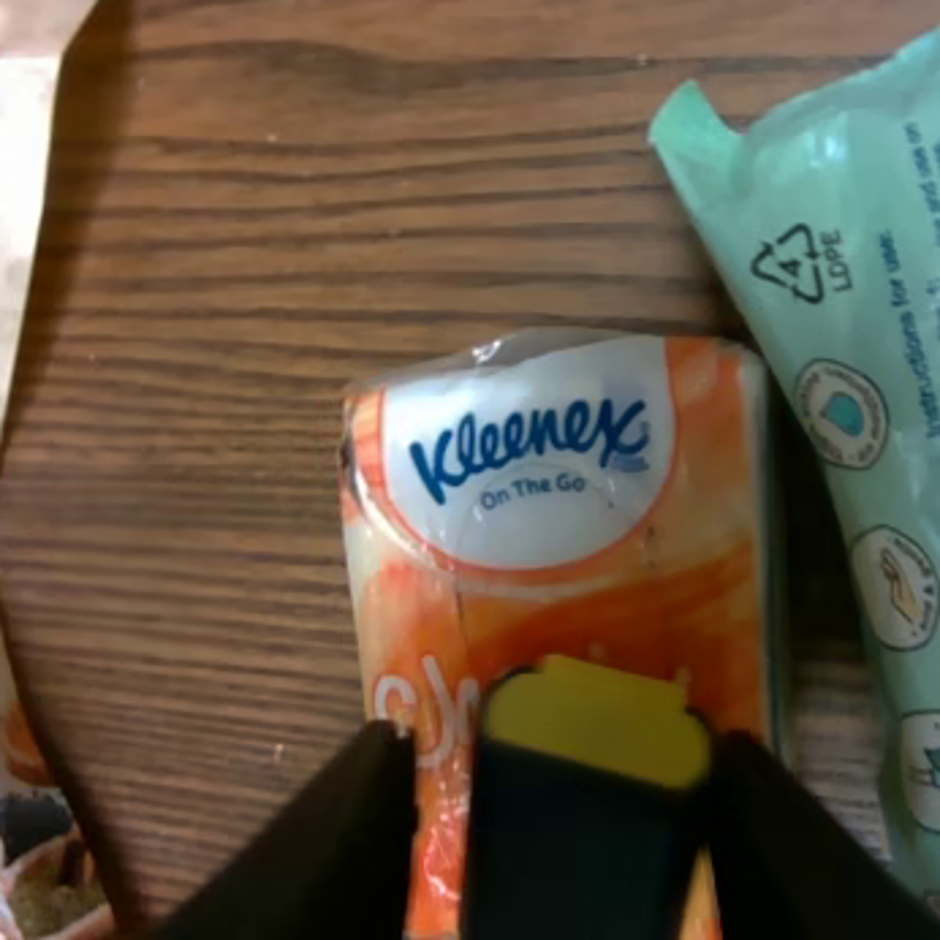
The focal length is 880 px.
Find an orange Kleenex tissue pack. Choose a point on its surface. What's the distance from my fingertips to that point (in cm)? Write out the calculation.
Where the fingertips would meet: pixel (566, 771), depth ≈ 9.5 cm
Orange Kleenex tissue pack: pixel (555, 460), depth ≈ 10.0 cm
Ahead = object depth - fingertip depth = 10.0 - 9.5 = 0.5 cm
Right of the fingertips ≈ -0.1 cm
Down from the fingertips ≈ -3.3 cm
Straight-line distance = √(ahead² + right² + down²) = √(0.5² + (-0.1)² + (-3.3)²) = 3.3 cm
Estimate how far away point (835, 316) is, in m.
0.10
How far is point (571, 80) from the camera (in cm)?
12.4
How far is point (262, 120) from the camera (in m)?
0.14
